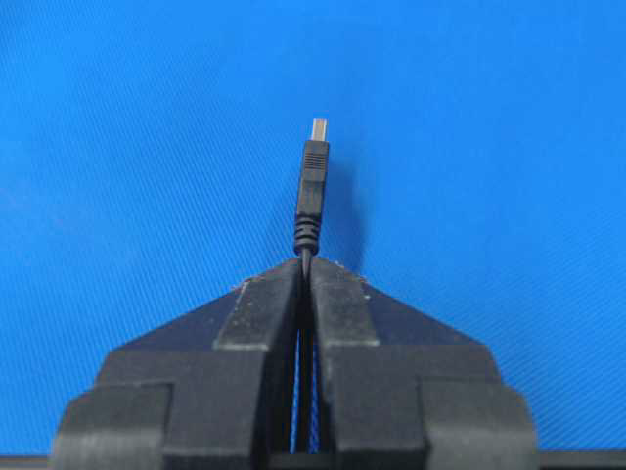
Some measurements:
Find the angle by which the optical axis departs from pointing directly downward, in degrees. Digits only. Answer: 31
